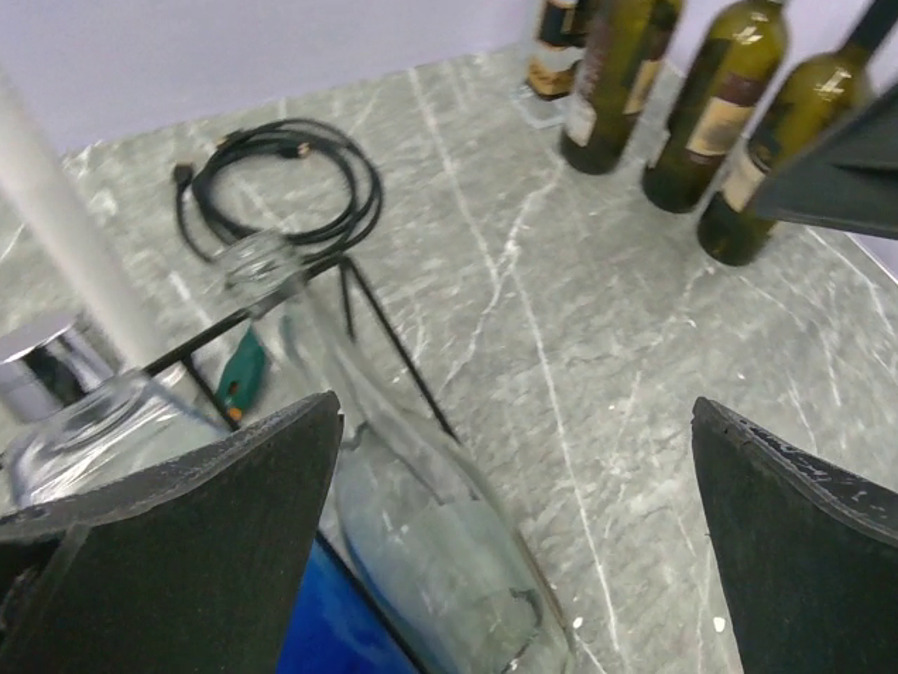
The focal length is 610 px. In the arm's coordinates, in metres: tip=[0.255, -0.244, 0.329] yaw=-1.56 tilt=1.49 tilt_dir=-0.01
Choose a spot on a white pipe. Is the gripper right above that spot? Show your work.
White pipe: at (2, 136)
Where the gripper would land: (438, 584)
Offset right in the image ≈ -0.197 m
Offset up in the image ≈ 0.129 m
Image right, in the arm's axes = (cos(yaw), sin(yaw)) = (cos(-1.56), sin(-1.56)) = (0.011, -1.000)
Image up, in the arm's axes = (-sin(yaw), cos(yaw)) = (1.000, 0.011)
Move = offset right · image right + offset up · image up = -0.197 · (0.011, -1.000) + 0.129 · (1.000, 0.011) = (0.127, 0.198) m
New position = tip + move = (0.255, -0.244) + (0.127, 0.198) = (0.382, -0.046) m
Distance to move = √(0.127² + 0.198²) = 0.235 m
Lined up (within 0.02 m)? 0.235 ≥ 0.02, so no
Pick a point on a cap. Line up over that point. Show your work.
Cap: at (44, 366)
Where the gripper would land: (438, 584)
Offset right in the image ≈ -0.136 m
Offset up in the image ≈ 0.025 m
Image right, in the arm's axes = (cos(yaw), sin(yaw)) = (cos(-1.56), sin(-1.56)) = (0.011, -1.000)
Image up, in the arm's axes = (-sin(yaw), cos(yaw)) = (1.000, 0.011)
Move = offset right · image right + offset up · image up = -0.136 · (0.011, -1.000) + 0.025 · (1.000, 0.011) = (0.024, 0.136) m
New position = tip + move = (0.255, -0.244) + (0.024, 0.136) = (0.279, -0.108) m
Distance to move = √(0.024² + 0.136²) = 0.138 m
Lined up already (within 0.02 m)? 0.138 ≥ 0.02, so no
